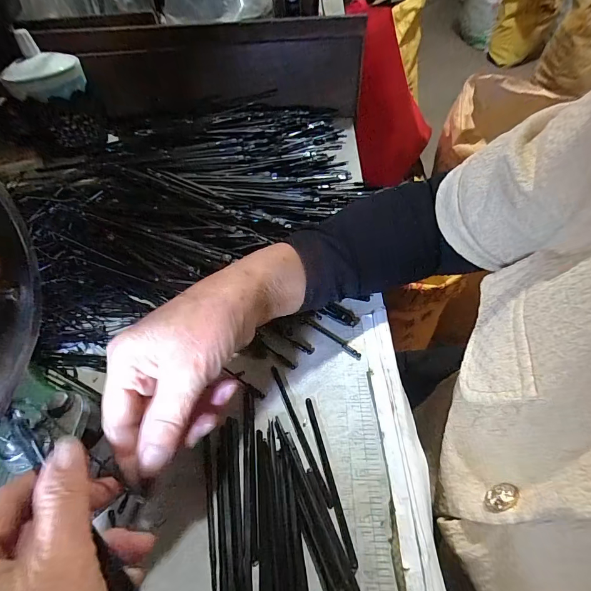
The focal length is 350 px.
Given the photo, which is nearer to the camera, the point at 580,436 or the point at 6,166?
the point at 580,436

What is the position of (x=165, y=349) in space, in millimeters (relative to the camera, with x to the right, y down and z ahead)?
(-68, 29, 182)

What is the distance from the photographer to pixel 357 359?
0.276m

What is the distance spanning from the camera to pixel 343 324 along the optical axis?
0.294 meters

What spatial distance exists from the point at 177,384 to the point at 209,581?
11.5 cm

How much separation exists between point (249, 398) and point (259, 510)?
7.2cm

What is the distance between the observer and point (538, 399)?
182mm

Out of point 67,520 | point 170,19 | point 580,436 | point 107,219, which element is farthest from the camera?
point 170,19

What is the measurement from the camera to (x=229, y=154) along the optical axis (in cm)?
42.3

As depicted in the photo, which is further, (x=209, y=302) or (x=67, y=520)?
(x=209, y=302)

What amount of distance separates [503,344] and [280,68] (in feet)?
1.549

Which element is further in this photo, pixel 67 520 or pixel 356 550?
pixel 356 550

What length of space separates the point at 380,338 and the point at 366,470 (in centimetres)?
10.0

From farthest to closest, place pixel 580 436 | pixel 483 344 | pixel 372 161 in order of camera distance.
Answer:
pixel 372 161 → pixel 483 344 → pixel 580 436

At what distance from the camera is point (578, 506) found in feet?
0.518

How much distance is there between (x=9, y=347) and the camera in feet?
0.586

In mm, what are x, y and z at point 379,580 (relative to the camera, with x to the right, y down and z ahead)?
(46, 155, 191)

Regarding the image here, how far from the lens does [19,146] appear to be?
0.449 meters

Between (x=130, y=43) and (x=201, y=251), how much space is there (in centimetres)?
37.9

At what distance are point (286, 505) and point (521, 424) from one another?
141mm

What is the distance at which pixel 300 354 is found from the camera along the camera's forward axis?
279 mm

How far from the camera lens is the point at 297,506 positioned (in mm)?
213

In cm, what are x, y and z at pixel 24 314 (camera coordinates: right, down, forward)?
(-14.7, 1.1, 18.6)
